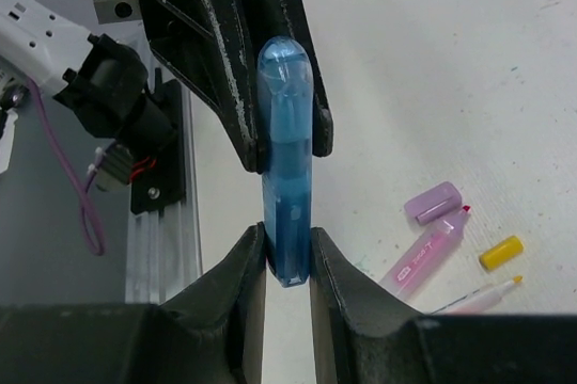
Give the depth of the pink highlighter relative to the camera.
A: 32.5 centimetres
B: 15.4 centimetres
A
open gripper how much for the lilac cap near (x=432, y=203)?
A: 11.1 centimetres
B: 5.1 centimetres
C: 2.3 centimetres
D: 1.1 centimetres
C
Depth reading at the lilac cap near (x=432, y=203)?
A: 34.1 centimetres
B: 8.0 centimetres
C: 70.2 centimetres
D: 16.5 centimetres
A
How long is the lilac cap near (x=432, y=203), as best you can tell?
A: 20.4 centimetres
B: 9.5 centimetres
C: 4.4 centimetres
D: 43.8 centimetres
C
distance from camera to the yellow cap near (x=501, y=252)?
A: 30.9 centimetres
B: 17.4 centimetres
A
